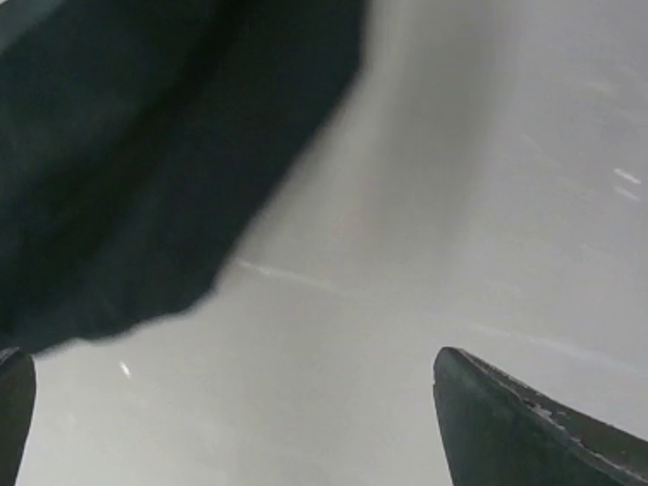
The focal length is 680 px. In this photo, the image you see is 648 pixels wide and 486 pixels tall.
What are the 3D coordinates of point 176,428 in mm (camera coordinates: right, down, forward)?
(-62, 78, 274)

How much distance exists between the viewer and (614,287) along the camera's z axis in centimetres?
22.5

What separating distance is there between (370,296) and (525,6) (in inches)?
4.03

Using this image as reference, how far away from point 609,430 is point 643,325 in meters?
0.140

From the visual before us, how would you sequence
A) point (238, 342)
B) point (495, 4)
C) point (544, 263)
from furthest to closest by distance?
point (238, 342), point (544, 263), point (495, 4)

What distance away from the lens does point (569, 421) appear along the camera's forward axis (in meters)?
0.105

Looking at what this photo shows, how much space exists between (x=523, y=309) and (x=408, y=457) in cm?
7.5

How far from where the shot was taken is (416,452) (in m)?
0.261

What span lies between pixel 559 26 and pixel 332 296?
110 mm

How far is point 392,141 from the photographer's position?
0.712 ft

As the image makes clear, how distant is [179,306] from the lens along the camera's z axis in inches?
9.71

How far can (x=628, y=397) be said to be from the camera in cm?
23.9

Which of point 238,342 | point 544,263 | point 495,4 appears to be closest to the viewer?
point 495,4

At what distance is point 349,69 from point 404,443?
0.142 meters

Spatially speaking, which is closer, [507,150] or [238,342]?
[507,150]

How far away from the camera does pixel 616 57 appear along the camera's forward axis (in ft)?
0.656

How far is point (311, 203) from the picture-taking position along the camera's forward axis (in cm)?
22.8

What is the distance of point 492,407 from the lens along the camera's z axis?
0.392 feet

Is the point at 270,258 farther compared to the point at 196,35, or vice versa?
the point at 270,258

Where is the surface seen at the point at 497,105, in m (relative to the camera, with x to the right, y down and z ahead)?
(0.051, -0.041, 0.209)

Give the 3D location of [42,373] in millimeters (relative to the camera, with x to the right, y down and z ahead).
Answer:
(-120, 56, 274)

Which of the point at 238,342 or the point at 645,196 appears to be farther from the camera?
the point at 238,342

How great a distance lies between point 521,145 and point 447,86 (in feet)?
0.094
